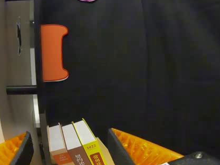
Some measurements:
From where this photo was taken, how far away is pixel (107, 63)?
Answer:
34.6 inches
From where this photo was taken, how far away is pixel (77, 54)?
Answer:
32.2 inches
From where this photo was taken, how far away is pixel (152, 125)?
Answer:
38.5 inches
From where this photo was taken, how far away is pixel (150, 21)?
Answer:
37.1 inches
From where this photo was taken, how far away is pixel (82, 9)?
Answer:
31.3 inches
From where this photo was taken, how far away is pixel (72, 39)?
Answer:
31.5 inches
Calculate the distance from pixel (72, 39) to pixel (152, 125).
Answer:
28.5 inches
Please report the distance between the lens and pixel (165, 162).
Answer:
4.0 inches
